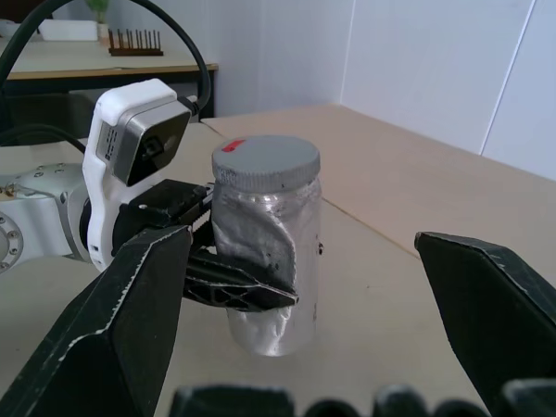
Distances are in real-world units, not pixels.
Query: Checking: how far is the spot at pixel (271, 235) from the spot at pixel (492, 262)? No need to be exact.
Result: about 112 millimeters
Query: How much depth separates the spot at pixel (503, 259) from the spot at pixel (271, 235)? No need to be exact.
Result: about 102 millimeters
Query: Less than 71 millimeters from the camera: is that where the spot at pixel (304, 211) is?
Result: no
Query: how far away is the spot at pixel (492, 262) from the camera in this shot
No need to be exact.
Result: about 72 millimeters
Query: depth of the spot at pixel (259, 339)
No need to be exact.
Result: about 203 millimeters
Query: Guess how far the spot at pixel (63, 169) is from the lens. No need to be exact.
Result: about 232 millimeters
Query: distance between the spot at pixel (63, 169) and the spot at pixel (259, 339)? No need to be exact.
Result: about 163 millimeters
Query: dist the spot at pixel (503, 259) to the spot at pixel (178, 259)? No need to be exact.
Result: about 72 millimeters
